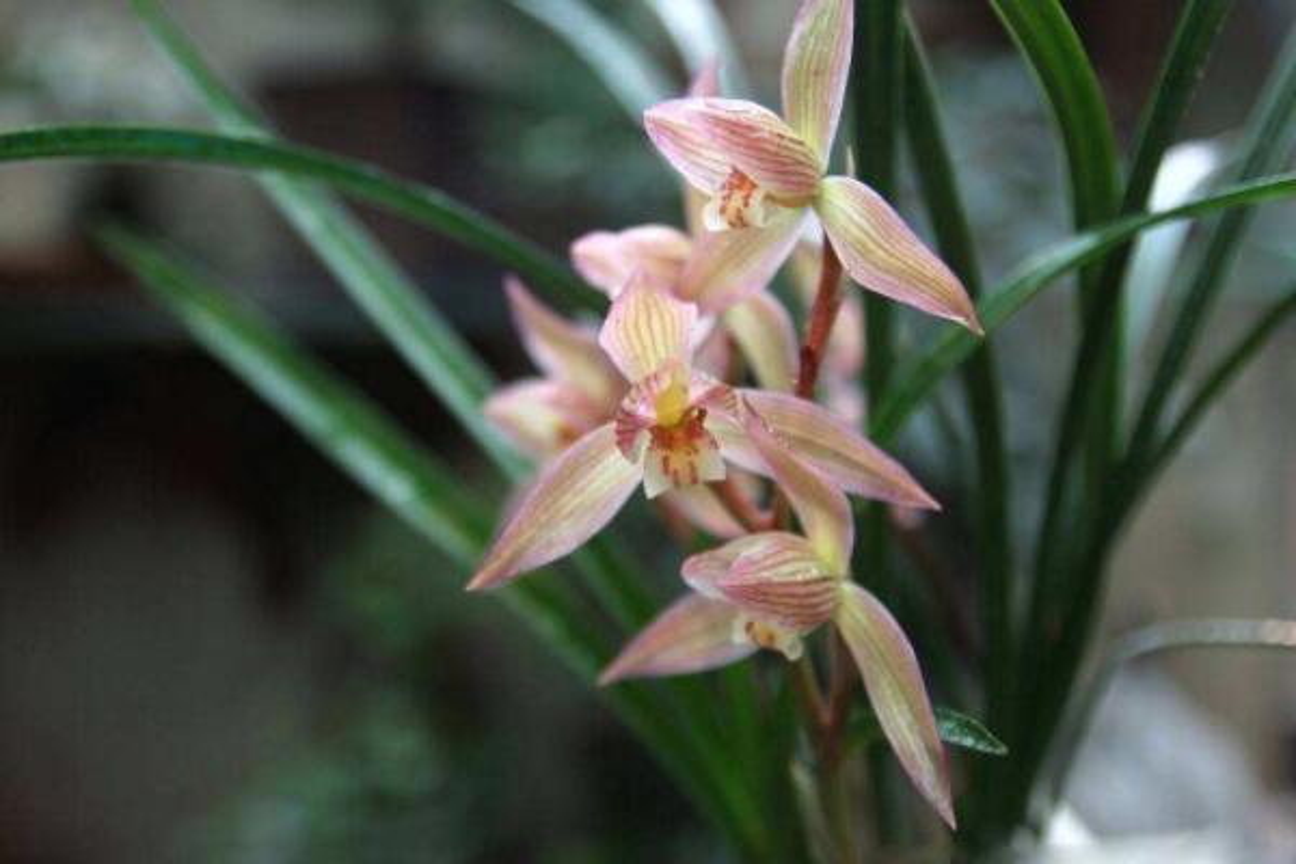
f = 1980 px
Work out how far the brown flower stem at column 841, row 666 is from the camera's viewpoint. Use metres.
About 0.291 m.

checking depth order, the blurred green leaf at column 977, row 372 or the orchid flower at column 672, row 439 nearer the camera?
The orchid flower.

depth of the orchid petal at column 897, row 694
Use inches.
About 10.7 in.

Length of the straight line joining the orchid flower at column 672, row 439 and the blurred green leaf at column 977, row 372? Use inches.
About 3.1 in.

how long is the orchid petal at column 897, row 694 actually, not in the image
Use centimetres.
About 3.6 cm.

